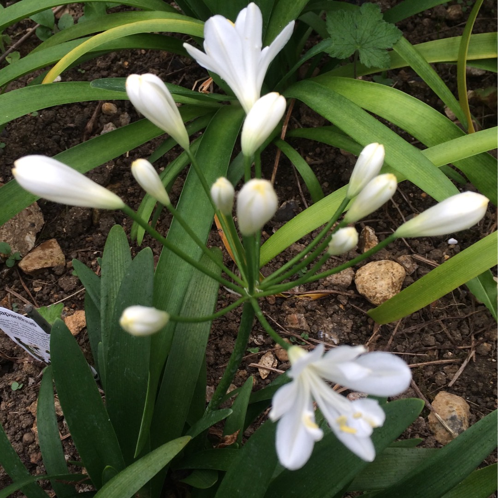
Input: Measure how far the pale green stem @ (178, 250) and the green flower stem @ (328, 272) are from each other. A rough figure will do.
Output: It's about 6 centimetres.
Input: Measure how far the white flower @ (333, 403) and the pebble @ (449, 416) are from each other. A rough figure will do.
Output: It's about 20 centimetres.
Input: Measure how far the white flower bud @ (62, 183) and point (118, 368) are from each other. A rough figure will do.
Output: It's about 10 centimetres.
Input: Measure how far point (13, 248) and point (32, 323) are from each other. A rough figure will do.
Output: It's about 17 centimetres.
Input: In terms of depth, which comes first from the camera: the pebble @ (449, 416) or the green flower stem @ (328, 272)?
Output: The green flower stem is nearer.
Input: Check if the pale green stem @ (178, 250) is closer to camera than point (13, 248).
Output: yes
